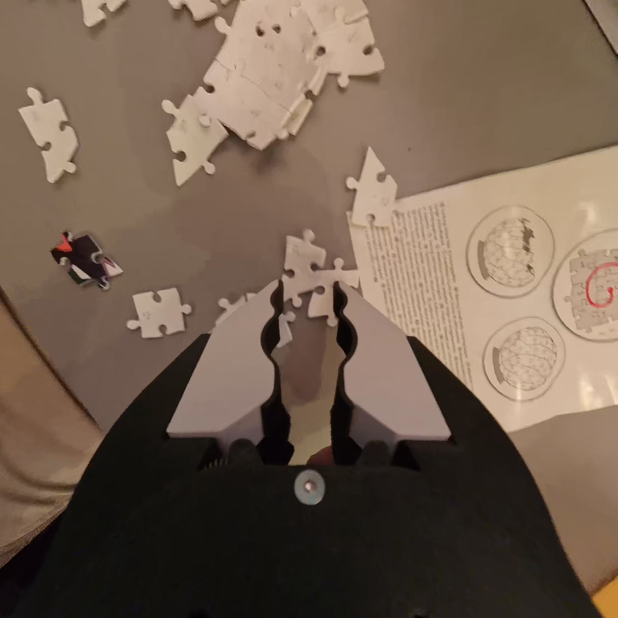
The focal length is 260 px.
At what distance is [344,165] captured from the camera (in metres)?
0.147

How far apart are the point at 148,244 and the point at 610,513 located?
1.127 feet

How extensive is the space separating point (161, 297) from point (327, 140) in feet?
0.441

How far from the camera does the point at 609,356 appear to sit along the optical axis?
0.516 ft

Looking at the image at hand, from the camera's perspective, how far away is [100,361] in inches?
6.55

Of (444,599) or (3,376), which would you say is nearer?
(444,599)

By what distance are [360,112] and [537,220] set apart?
117 millimetres

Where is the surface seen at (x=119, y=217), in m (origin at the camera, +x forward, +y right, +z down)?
(0.154, -0.112, -0.054)

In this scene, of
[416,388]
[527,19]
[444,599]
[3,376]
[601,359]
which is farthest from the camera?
[3,376]

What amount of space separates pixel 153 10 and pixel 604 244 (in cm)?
28.0

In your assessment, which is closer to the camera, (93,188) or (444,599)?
(444,599)

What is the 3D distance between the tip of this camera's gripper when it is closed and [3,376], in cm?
22.4

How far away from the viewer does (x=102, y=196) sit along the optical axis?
0.152 meters

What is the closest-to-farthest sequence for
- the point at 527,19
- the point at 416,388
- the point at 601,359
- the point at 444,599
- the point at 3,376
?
the point at 444,599, the point at 416,388, the point at 527,19, the point at 601,359, the point at 3,376

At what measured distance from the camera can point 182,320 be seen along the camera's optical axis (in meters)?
0.160

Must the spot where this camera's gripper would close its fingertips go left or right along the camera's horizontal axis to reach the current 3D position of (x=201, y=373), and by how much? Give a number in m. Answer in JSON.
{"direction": "left", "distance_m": 0.033}

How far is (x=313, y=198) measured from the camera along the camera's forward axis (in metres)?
0.150

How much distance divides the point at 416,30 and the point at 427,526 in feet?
0.687

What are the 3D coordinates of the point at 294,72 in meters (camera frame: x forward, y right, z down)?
(0.137, -0.008, -0.125)

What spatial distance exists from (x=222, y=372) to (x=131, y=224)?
130mm

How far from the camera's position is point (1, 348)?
0.178 metres

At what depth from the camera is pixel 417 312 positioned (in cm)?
15.7

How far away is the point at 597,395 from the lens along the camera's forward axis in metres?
0.161

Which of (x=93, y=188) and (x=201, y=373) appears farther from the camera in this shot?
(x=93, y=188)

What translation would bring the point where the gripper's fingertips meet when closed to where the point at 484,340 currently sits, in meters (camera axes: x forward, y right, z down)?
(0.005, 0.107, 0.034)

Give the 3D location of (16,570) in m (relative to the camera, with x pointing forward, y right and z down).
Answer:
(0.244, -0.275, 0.246)

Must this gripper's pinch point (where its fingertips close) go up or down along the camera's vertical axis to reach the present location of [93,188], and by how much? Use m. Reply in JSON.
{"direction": "up", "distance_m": 0.056}
